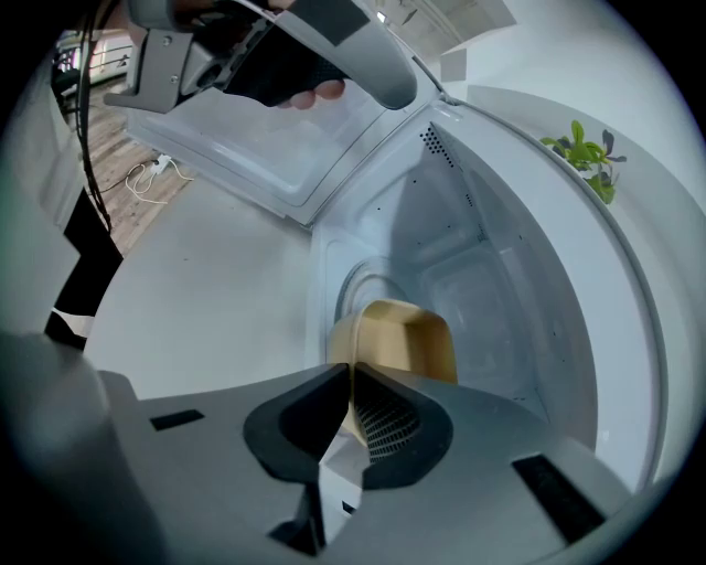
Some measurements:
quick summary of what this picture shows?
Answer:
A wide-angle view of a gripper holding a tan, open container inside an open white microwave, with another gripper near the door and a green plant off to the right.
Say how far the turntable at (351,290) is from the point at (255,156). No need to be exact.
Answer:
211 mm
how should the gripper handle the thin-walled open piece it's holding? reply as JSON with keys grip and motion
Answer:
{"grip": "light pinch on the wall, just enough to stop slipping", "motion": "keep it level and move slowly, clear of the surrounding walls"}
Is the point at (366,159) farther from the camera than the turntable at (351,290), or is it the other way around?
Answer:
The turntable at (351,290)
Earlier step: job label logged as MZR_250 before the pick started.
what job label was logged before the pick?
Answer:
MZR_250
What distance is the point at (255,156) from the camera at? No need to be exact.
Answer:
159 mm
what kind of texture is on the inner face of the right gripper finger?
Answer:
It has a dark, grid-like mesh texture.
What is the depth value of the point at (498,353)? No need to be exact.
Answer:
217 mm
